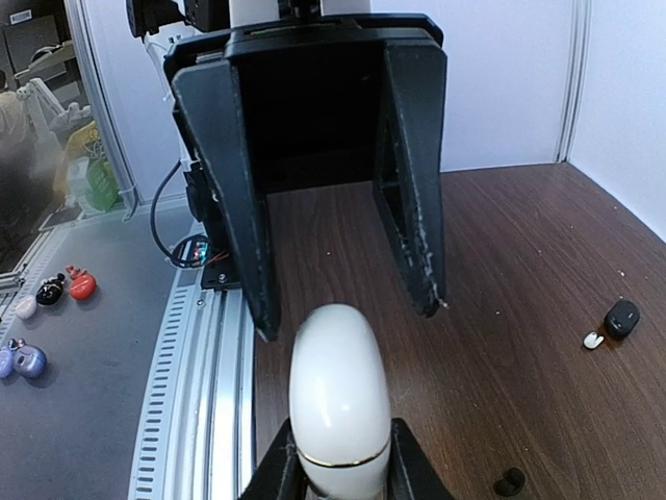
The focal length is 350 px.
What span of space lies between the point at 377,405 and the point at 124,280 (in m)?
0.545

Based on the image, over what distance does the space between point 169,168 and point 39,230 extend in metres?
0.419

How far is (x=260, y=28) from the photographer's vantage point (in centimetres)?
10.2

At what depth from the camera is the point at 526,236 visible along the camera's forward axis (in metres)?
0.497

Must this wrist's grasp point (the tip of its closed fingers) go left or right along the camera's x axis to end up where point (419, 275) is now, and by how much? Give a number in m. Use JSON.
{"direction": "right", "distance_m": 0.019}

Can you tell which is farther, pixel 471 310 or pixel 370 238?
pixel 370 238

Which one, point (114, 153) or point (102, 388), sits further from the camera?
point (114, 153)

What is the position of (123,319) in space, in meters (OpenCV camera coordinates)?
(-0.299, 0.099, 0.423)

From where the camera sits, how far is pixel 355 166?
142mm

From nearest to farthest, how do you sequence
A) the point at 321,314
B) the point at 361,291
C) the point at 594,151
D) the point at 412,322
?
1. the point at 321,314
2. the point at 412,322
3. the point at 361,291
4. the point at 594,151

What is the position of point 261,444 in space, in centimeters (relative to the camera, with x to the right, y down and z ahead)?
(-7.1, 18.3, 29.0)

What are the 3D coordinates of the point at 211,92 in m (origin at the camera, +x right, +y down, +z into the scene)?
(-0.034, -0.042, 0.086)

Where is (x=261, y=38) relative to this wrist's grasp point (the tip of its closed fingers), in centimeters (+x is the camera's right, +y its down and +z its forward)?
(-2.6, -12.1, 0.5)

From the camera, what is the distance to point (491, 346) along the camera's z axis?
35.5 centimetres

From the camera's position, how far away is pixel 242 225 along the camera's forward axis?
8.0 centimetres

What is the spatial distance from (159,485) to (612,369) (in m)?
0.488

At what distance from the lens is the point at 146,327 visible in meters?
0.409

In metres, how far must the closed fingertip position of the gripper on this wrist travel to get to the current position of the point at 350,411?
0.037

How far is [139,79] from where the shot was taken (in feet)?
1.751

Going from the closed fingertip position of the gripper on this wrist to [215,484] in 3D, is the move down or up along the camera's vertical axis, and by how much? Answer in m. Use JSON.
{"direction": "down", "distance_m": 0.159}

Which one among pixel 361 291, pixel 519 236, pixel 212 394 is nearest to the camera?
pixel 212 394

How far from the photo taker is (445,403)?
0.309 m

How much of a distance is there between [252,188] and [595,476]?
36.8 centimetres

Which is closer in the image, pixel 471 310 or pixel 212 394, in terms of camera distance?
pixel 212 394

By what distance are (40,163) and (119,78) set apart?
77.4cm

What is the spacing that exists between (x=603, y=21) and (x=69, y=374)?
1123mm

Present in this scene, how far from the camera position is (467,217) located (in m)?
0.552
